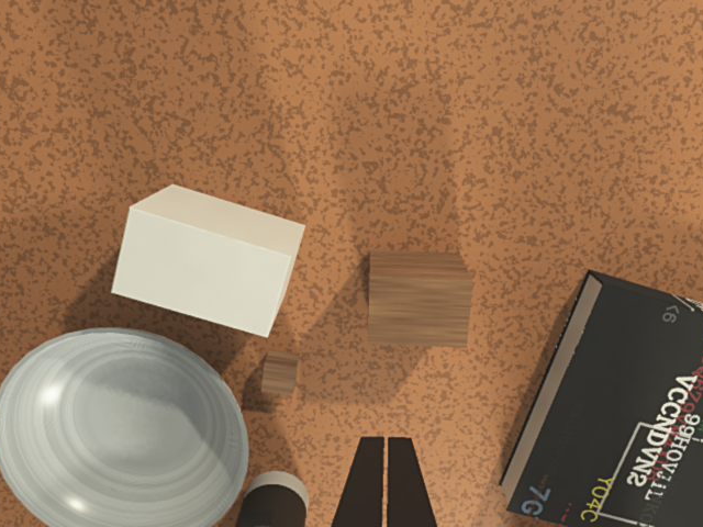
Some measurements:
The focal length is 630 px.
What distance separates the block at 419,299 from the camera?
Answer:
350mm
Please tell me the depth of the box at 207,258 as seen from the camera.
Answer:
329mm
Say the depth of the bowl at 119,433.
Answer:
440mm
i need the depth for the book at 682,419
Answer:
397mm
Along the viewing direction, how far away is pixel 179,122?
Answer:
383mm
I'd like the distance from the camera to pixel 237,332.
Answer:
420mm
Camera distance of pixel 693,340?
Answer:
381mm
